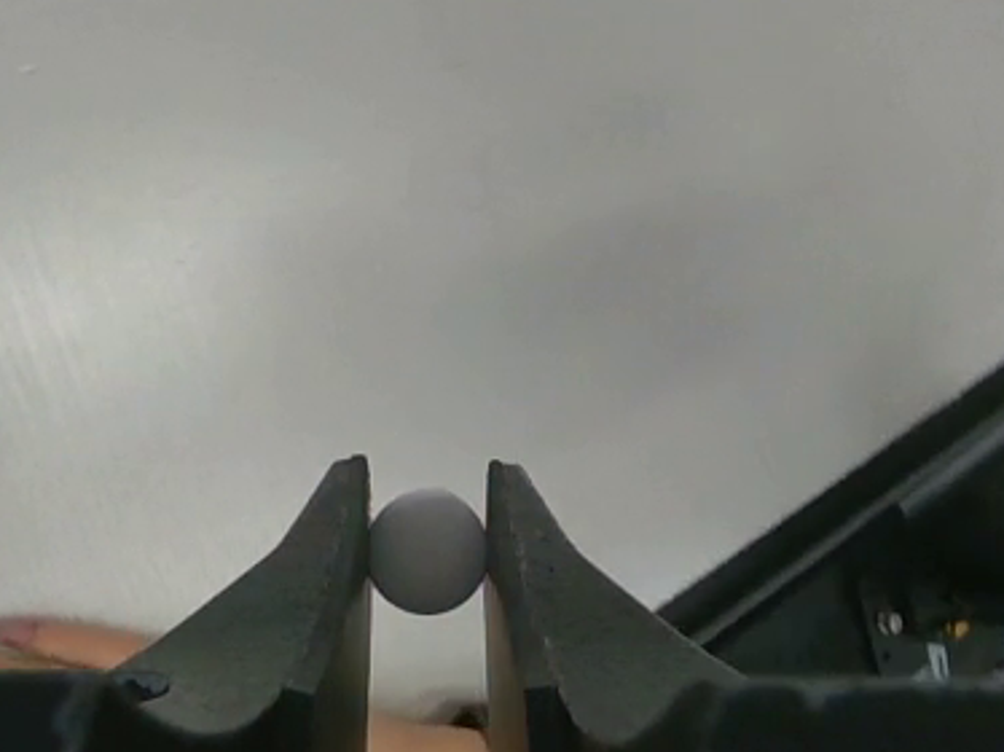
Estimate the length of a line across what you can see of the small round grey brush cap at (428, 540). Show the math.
Physical size ≈ 1.5 cm
Endpoints: (428, 490), (428, 616)
Size in the image = 616 − 490 = 126 px
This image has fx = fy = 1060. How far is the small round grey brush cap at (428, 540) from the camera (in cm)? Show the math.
Depth = focal length × physical size / size in the image = 1060 × 1.5 / 126 = 12.6 cm
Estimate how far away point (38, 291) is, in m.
0.349
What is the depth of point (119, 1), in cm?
36.2
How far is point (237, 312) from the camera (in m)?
0.388
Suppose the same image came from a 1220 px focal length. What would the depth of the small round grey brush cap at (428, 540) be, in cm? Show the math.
Depth = focal length × physical size / size in the image = 1220 × 1.5 / 126 = 14.5 cm
